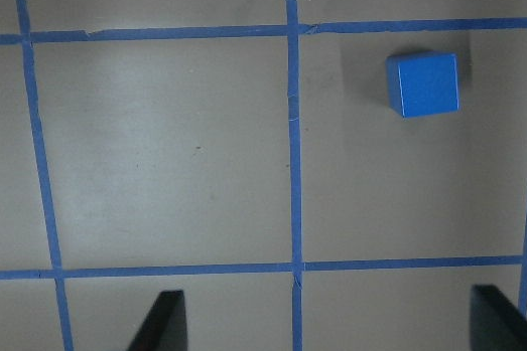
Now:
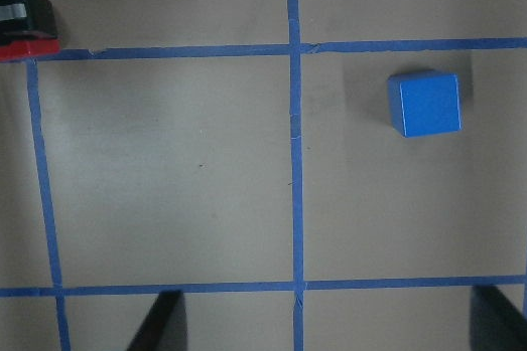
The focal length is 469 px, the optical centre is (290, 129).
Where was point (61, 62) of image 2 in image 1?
[58, 44]
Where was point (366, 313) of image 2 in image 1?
[364, 293]
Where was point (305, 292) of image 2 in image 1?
[304, 273]
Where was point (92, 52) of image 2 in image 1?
[88, 34]
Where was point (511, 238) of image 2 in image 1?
[508, 219]
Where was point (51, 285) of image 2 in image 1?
[51, 267]
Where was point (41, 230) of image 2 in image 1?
[40, 213]
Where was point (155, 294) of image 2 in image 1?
[155, 275]
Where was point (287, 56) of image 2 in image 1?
[285, 37]
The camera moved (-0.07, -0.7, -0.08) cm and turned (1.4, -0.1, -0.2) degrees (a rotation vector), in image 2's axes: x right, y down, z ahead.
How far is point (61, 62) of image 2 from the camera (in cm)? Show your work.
Same point in image 1: (58, 44)
Lens distortion: small
Corrected for the turn = (58, 44) rotated by (-1.4, 0.1, 0.2) degrees = (60, 55)
Disparity in y = 55 - 62 = -7 px, too small to triangulate
Depth ≈ 43.5 cm
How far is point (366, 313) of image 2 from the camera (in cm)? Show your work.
Same point in image 1: (364, 293)
Lens distortion: small
Corrected for the turn = (364, 293) rotated by (-1.4, 0.1, 0.2) degrees = (365, 306)
Disparity in y = 306 - 313 = -7 px, too small to triangulate
Depth ≈ 48.7 cm
